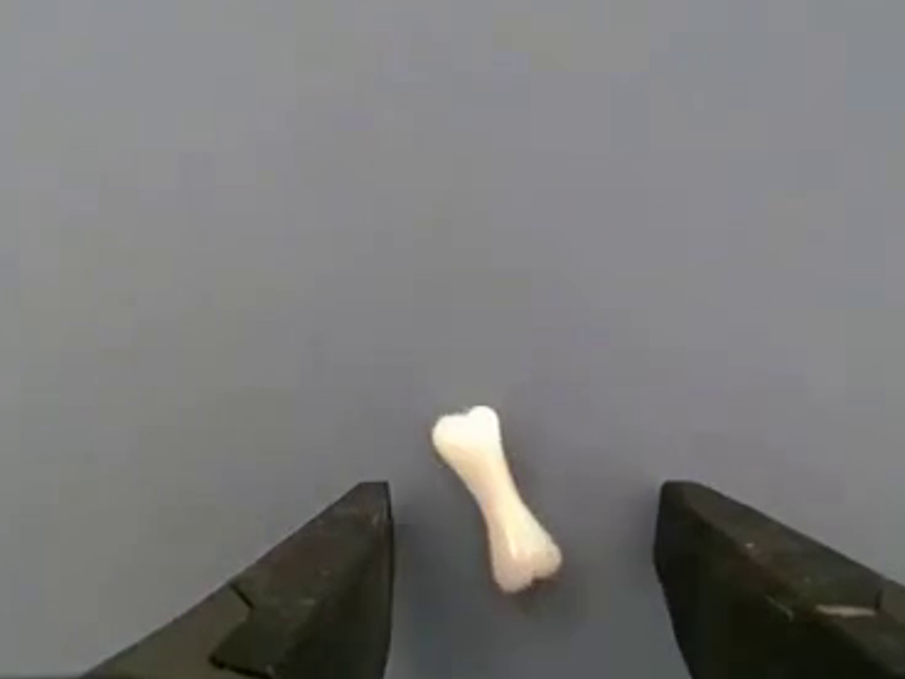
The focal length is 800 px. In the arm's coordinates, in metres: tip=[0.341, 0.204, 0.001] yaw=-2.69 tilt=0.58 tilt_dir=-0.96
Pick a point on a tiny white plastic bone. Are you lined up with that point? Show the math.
Tiny white plastic bone: pixel (493, 500)
Going straight down, the gripper lands at: (526, 527)
Gap right in the image ≈ -0.005 m
Gap up in the image ≈ 0.004 m
Image right, in the arm's axes = (cos(yaw), sin(yaw)) = (cos(-2.69), sin(-2.69)) = (-0.900, -0.436)
Image up, in the arm's axes = (-sin(yaw), cos(yaw)) = (0.436, -0.900)
Move = gap right · image right + gap up · image up = -0.005 · (-0.900, -0.436) + 0.004 · (0.436, -0.900) = (0.006, -0.001) m
New position = tip + move = (0.341, 0.204) + (0.006, -0.001) = (0.347, 0.203) m
Length of the move = √(0.006² + (-0.001)²) = 0.006 m
Lined up (within 0.02 m)? 0.006 < 0.02, so yes
